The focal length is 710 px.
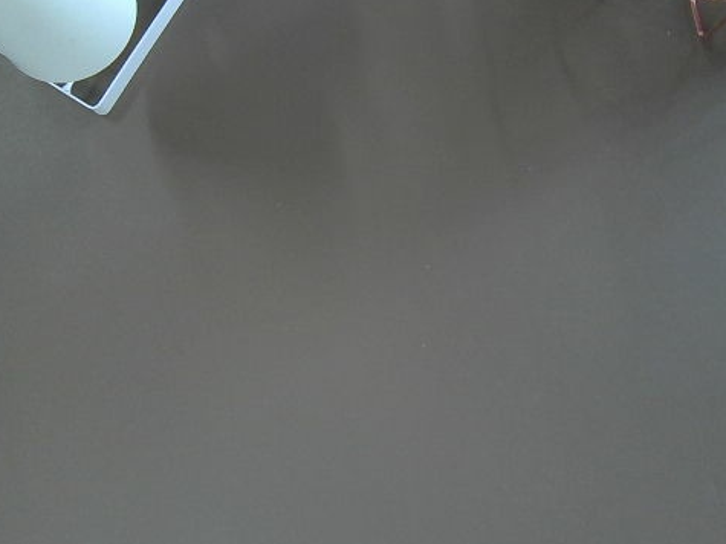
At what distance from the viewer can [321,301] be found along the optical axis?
1.418 feet

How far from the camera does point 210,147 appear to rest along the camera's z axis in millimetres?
445

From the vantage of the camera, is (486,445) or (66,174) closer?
(486,445)

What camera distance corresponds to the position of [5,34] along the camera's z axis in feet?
1.045

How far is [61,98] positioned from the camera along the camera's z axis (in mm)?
455

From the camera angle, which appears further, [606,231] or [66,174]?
[66,174]

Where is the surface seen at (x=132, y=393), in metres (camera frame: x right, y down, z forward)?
(-0.140, 0.074, 0.437)

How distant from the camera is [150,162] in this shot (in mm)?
448

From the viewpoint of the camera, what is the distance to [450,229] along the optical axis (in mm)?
429

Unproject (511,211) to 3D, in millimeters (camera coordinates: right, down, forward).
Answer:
(89, -36, 427)

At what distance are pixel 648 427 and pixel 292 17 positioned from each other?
0.329 meters

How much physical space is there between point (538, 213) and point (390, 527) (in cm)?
20.5

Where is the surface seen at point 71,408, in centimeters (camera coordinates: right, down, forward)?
(-17.8, 8.3, 44.0)

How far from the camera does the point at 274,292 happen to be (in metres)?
0.435

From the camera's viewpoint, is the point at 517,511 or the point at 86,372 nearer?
the point at 517,511

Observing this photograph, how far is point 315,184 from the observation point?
438 mm

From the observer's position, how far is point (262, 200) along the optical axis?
0.440m

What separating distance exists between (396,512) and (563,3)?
0.324 m

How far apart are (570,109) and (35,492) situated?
0.399 metres

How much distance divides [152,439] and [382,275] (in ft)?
0.558

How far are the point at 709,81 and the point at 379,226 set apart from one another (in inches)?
8.59
